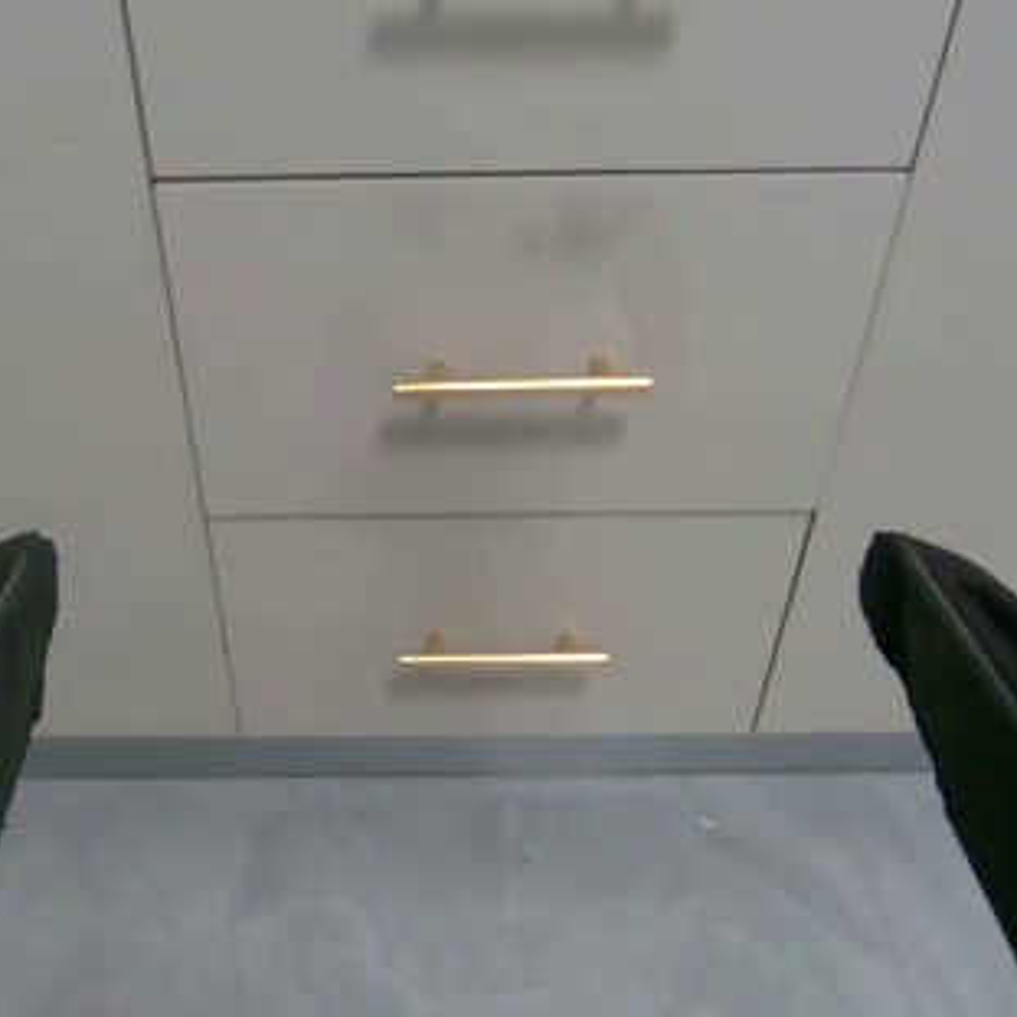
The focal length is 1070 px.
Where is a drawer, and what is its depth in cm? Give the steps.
Location: (665, 586)
Edge pixels: (227, 627), (780, 623)
Apparent size = sqrt((780 - 227)**2 + (627 - 623)**2) = 553 px
Actual size ~ 38.4 cm
Depth = focal length * actual size / apparent size = 1070 * 38.4 / 553 = 74.3 cm
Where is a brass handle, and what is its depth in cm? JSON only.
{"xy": [593, 387], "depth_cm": 60.8}
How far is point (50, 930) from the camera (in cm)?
81.9
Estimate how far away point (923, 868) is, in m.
0.832
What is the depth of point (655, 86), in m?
0.505
